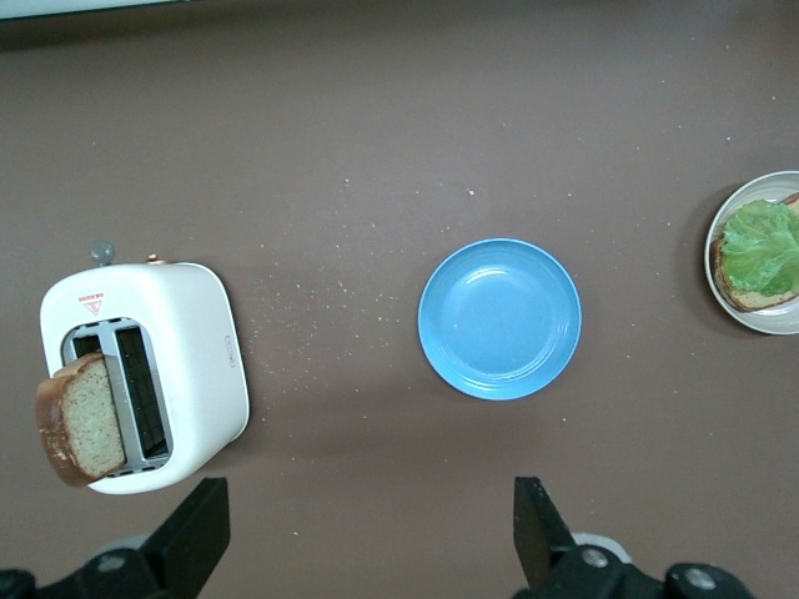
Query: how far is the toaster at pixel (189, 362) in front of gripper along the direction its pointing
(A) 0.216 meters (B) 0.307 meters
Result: (B)
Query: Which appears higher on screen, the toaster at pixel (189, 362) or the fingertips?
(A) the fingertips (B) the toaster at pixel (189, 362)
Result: (B)
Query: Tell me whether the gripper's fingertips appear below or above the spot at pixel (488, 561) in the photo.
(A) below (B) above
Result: (B)
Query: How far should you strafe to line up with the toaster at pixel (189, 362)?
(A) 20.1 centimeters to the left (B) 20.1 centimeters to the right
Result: (A)
